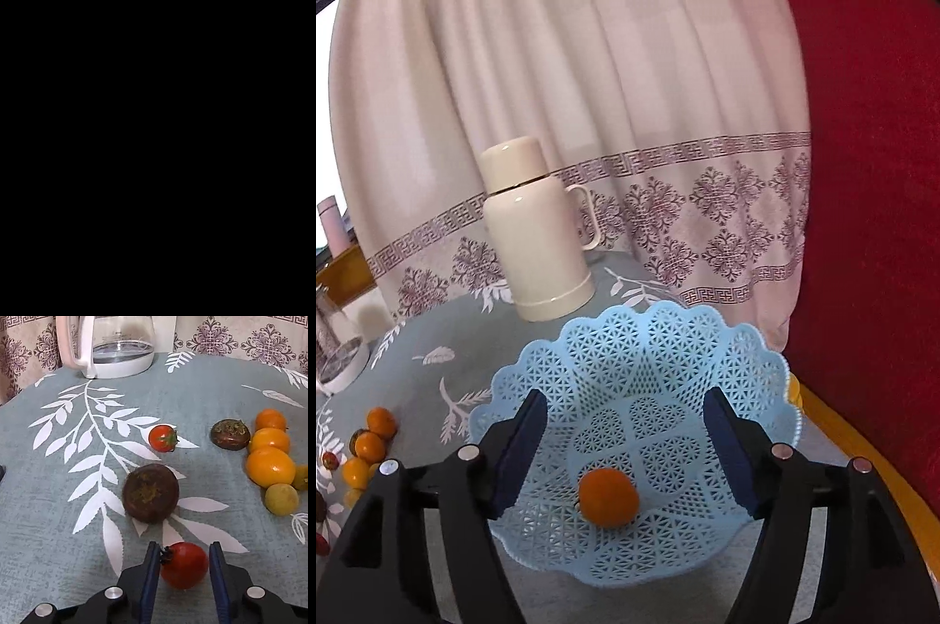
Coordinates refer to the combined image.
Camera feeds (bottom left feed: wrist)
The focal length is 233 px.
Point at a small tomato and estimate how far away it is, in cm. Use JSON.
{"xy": [162, 437], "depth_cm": 21.3}
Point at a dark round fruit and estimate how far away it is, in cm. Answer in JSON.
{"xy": [151, 499], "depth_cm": 15.8}
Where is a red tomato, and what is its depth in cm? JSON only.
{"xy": [184, 565], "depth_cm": 11.5}
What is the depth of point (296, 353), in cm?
47.8
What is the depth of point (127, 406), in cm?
28.0
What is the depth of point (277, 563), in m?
0.15
